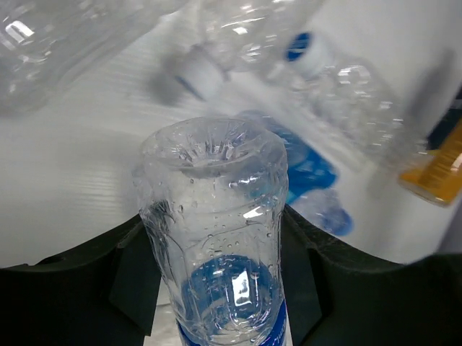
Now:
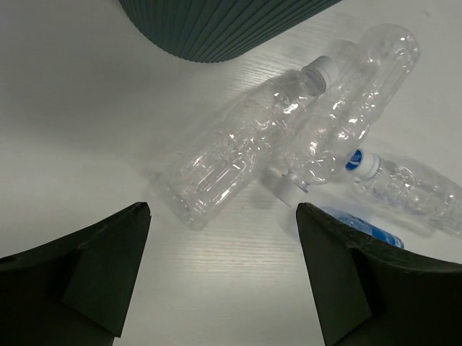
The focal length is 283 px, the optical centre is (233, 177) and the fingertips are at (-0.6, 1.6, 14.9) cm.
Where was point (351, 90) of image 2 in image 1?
out of view
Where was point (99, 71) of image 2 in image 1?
out of view
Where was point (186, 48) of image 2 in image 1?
out of view
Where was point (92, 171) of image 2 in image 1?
out of view
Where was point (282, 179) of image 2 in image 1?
[191, 50]
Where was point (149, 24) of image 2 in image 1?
out of view
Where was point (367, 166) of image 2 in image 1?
[313, 60]
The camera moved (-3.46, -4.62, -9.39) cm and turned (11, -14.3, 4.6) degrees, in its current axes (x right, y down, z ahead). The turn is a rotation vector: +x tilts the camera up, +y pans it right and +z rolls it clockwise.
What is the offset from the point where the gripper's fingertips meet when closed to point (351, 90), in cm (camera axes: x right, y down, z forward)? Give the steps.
Match in image 1: out of view, so can't triangulate
Depth ≈ 29.0 cm
Right of the camera = (x − centre x) × depth / focal length = (351 − 233) × 29.0 / 283 = 12.1 cm
Down from the camera = (y − centre y) × depth / focal length = (90 − 177) × 29.0 / 283 = -8.9 cm
From the fingertips = (right, down, depth) − fingertips = (12.1, -8.9, 29.0) − (-0.6, 1.6, 14.9) = (12.7, -10.5, 14.1) cm
Between the fingers? no
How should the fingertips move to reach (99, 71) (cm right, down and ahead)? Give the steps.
Match in image 1: out of view, so can't triangulate
Depth ≈ 25.4 cm
Right of the camera = (x − centre x) × depth / focal length = (99 − 233) × 25.4 / 283 = -12.0 cm
Down from the camera = (y − centre y) × depth / focal length = (71 − 177) × 25.4 / 283 = -9.5 cm
From the fingertips = (right, down, depth) − fingertips = (-12.0, -9.5, 25.4) − (-0.6, 1.6, 14.9) = (-11.4, -11.1, 10.5) cm
Between the fingers? no
